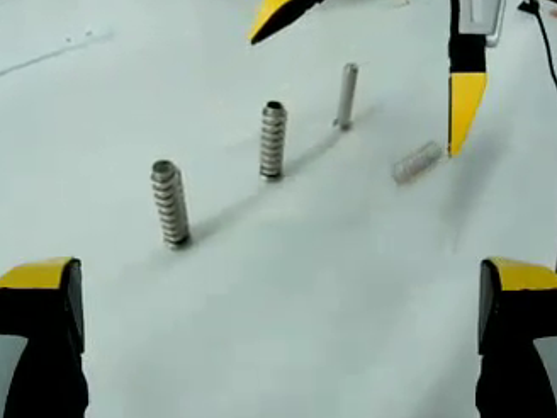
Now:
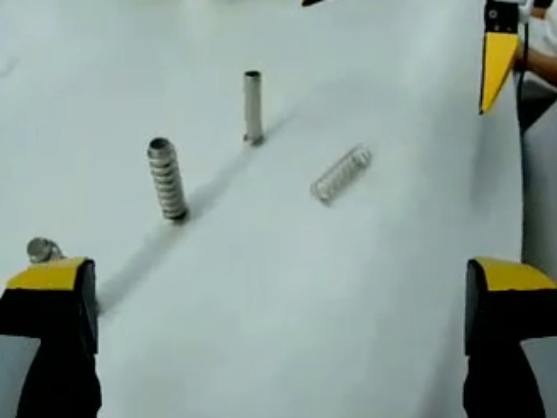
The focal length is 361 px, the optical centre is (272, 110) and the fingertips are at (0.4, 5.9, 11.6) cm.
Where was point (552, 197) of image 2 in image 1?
out of view
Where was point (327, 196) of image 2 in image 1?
[404, 179]
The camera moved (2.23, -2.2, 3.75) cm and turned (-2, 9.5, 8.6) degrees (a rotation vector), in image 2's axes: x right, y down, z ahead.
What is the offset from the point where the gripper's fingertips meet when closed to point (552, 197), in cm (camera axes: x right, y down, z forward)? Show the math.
In image 1: out of view, so can't triangulate
Depth by eye ≈ 20.2 cm
Right of the camera ≈ 20.8 cm
Down from the camera ≈ 6.5 cm
Offset = (right, down, depth) - fingertips = (20.8, 6.5, 20.2) - (0.4, 5.9, 11.6) = (20.4, 0.6, 8.6) cm
If I closed now, would that point be between the fingertips? no
